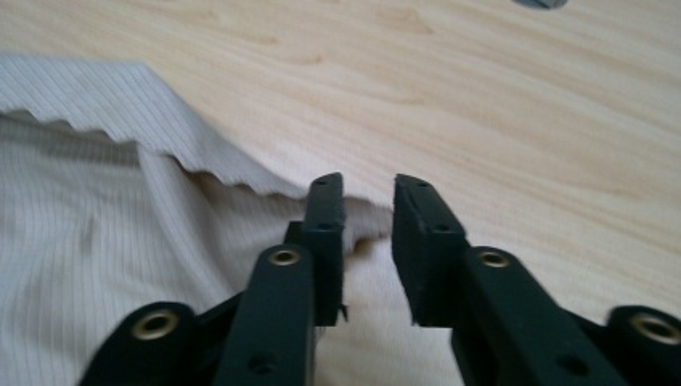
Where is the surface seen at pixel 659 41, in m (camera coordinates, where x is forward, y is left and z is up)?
(0.228, -0.210, 0.099)

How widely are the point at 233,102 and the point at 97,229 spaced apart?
89 mm

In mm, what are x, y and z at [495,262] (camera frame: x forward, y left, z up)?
(69, -31, -14)

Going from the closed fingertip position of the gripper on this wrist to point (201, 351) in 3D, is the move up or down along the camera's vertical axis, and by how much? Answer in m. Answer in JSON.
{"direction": "down", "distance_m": 0.020}

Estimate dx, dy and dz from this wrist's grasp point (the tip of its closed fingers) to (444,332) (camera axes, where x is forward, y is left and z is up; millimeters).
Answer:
(20, -31, -46)

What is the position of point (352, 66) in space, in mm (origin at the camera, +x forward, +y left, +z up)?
(205, -7, 74)

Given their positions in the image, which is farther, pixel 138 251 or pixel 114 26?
pixel 114 26

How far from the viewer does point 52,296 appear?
133 mm

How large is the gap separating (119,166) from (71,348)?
78mm

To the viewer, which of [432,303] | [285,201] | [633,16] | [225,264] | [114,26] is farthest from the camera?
[633,16]

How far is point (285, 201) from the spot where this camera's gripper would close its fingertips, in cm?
4.1

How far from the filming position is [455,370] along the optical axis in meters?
0.125

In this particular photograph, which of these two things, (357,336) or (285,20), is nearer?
(357,336)

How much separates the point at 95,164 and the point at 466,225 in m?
0.173

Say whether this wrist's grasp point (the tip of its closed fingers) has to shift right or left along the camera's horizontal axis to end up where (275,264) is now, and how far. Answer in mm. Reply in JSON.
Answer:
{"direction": "left", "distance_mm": 21}

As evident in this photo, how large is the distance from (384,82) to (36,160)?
179mm

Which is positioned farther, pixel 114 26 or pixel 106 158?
pixel 114 26

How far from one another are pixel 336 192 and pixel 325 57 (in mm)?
146

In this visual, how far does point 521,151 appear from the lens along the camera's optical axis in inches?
6.97

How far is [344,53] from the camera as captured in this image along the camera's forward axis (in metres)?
0.210

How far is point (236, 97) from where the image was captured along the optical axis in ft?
0.622

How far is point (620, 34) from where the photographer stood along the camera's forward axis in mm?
231

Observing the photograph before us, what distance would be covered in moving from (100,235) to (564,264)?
0.646ft

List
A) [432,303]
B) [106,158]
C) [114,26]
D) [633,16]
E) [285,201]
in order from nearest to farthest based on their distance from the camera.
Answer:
[432,303], [285,201], [106,158], [114,26], [633,16]

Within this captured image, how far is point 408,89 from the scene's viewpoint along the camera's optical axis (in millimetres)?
197

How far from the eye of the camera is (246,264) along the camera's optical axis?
12.1cm

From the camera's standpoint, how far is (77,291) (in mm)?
135
